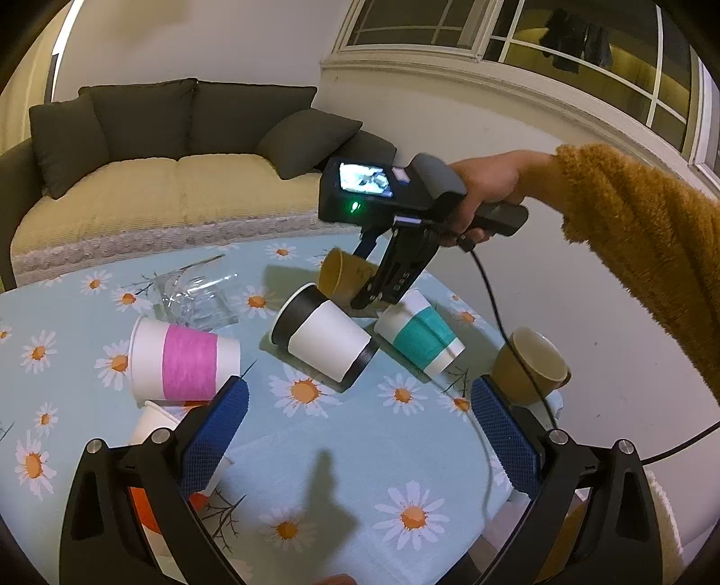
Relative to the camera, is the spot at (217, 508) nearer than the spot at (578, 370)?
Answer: yep
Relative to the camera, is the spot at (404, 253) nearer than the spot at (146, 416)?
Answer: nope
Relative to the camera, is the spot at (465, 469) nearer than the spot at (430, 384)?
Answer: yep
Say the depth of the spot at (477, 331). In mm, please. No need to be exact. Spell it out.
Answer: four hundred thirty-one millimetres
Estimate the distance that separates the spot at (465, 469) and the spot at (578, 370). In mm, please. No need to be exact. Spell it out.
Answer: five hundred seventy-two millimetres
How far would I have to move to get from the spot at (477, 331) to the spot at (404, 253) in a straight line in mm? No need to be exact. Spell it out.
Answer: two hundred fifty-six millimetres
